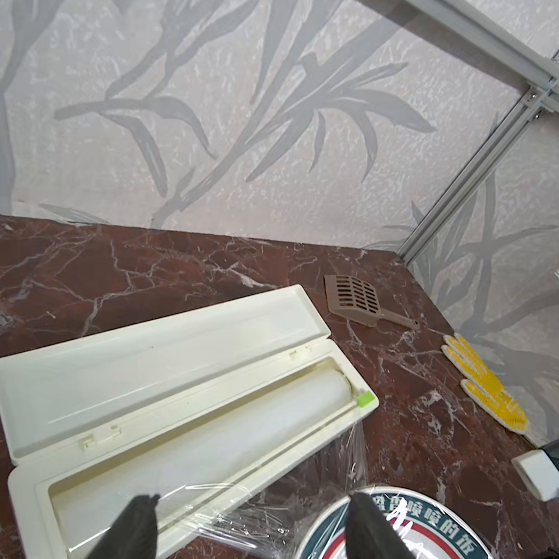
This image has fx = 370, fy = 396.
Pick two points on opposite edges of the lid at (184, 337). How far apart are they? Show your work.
Physical size ≈ 33.8 cm
Opposite edges: (0, 413), (303, 289)
Apparent size = √((303 - 0)² + (413 - 289)²) = 327 px
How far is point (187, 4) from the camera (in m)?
0.41
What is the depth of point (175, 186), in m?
0.56
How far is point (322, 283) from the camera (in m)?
0.66
